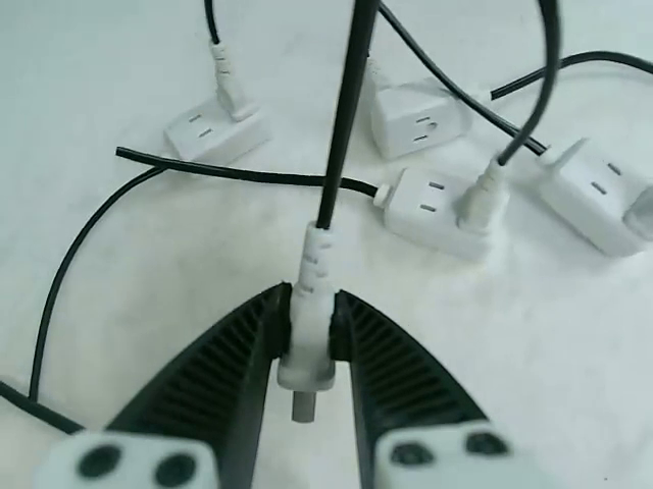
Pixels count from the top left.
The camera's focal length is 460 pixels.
1. How far away from the viewer does the white plug seen at x=305, y=350 sit?
That's 5.0 inches.
2. How far away from the viewer does the point at x=456, y=41 sit?
That's 10.4 inches.
3. How far away from the viewer does the point at x=371, y=119 sit?
That's 8.9 inches.
